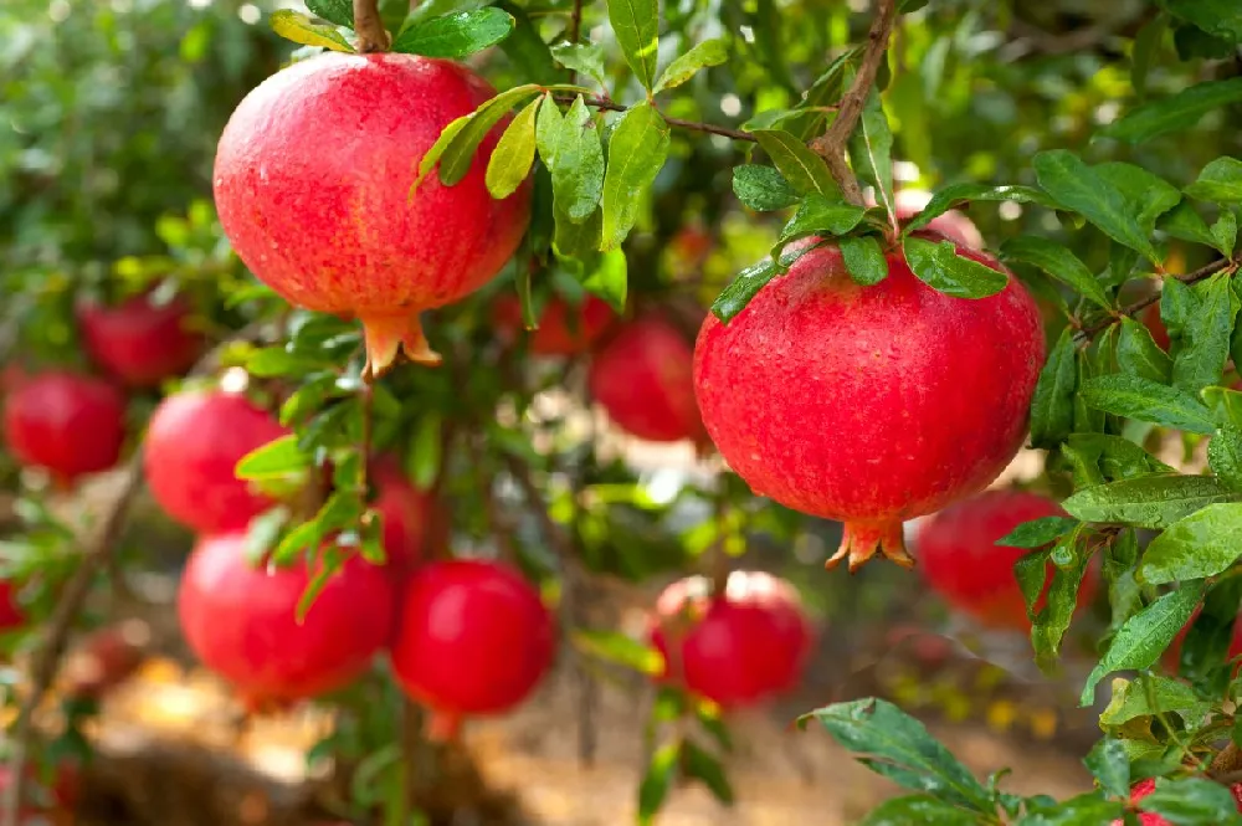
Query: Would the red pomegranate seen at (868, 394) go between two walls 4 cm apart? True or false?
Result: false
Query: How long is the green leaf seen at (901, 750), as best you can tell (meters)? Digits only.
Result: 0.05
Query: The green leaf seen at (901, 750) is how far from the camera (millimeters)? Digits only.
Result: 486
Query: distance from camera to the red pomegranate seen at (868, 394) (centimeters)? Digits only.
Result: 50
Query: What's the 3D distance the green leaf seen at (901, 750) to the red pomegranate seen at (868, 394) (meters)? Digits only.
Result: 0.09
